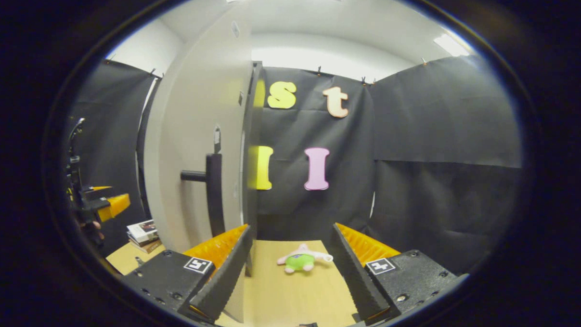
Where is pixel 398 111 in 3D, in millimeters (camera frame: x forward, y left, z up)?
(687, -619, 349)

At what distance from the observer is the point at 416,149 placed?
23.47 inches

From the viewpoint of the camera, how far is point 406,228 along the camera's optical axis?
0.590 metres

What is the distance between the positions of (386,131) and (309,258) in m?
0.850

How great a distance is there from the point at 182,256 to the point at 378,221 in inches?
39.01

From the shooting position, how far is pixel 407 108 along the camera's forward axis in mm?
625

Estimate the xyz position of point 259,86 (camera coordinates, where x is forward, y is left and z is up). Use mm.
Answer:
(425, 96, 273)

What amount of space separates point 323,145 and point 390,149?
0.395 m

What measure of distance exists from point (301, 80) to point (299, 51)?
355 millimetres

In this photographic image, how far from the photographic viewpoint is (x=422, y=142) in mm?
555

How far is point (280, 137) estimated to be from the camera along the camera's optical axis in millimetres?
831

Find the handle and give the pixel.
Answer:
(214,192)

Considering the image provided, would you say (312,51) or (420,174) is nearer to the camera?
(420,174)

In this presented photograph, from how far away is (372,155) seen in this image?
857 mm

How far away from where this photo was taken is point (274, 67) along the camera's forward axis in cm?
87.1

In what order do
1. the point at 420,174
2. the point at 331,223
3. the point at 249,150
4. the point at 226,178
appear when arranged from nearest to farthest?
the point at 226,178, the point at 249,150, the point at 420,174, the point at 331,223

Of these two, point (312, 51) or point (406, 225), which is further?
point (312, 51)

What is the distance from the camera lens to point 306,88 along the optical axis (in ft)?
2.879
